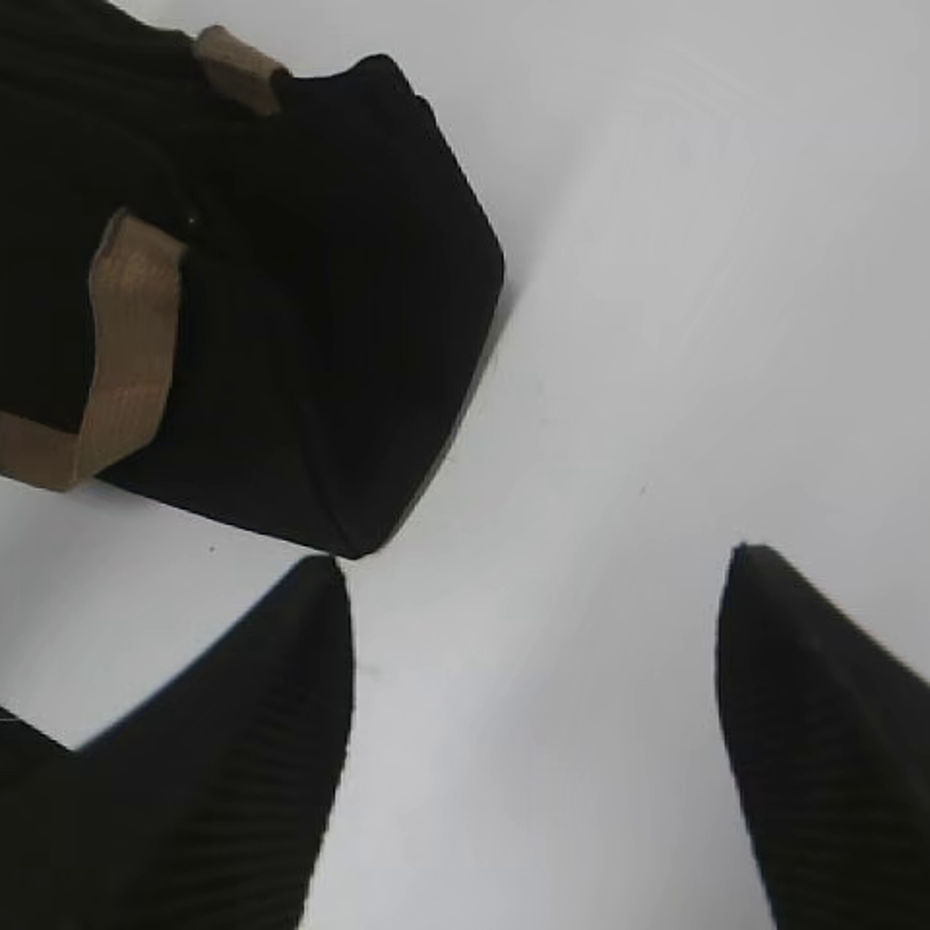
am I lined up on the bag at 276,291 to within 4 centimeters
Yes or no?
Answer:
No
Compute the distance along the gripper's forward axis from the finger tips to the bag at 276,291. No need to be exact.
Answer:
Still 17 centimeters.
